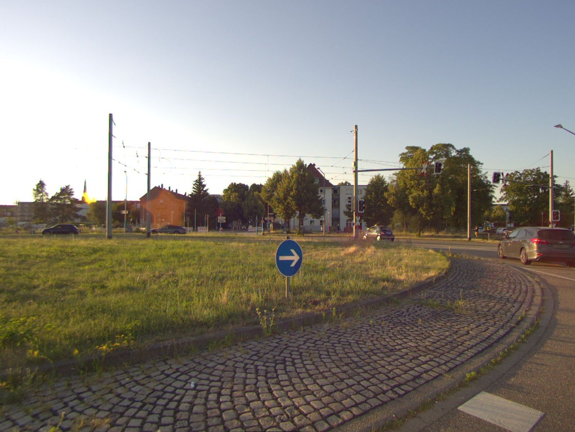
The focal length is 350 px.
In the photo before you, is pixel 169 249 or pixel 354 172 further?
pixel 354 172

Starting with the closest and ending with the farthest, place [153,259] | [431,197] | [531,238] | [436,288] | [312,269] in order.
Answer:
[436,288]
[312,269]
[153,259]
[531,238]
[431,197]

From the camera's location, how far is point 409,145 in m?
55.0

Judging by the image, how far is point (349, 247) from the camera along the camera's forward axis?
16.1m

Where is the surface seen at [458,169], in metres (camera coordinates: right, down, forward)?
(23.65, -6.20, 50.02)

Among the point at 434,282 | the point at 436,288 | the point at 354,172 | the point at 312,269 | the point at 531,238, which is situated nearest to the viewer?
the point at 436,288

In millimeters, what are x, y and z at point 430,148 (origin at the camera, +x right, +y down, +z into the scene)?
(20678, -9462, 52352)

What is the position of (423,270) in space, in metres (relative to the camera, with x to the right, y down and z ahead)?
(3.42, 1.32, 9.05)

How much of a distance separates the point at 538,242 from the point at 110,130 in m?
25.4

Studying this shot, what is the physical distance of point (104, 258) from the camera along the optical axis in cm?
964

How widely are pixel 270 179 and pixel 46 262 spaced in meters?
61.4

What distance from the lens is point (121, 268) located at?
8.15 metres

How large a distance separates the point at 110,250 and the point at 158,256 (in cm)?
285

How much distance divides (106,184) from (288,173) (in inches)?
1485

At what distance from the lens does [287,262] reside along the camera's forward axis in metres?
5.91

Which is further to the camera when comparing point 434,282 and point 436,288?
point 434,282

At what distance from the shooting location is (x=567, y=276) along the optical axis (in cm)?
1028

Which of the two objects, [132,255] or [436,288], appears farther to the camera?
[132,255]

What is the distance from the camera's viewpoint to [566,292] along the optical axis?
7.71 m

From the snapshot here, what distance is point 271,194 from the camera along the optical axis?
59.0 m

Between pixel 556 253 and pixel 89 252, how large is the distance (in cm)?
1608

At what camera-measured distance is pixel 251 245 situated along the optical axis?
14957 millimetres

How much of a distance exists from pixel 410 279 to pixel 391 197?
43.1m
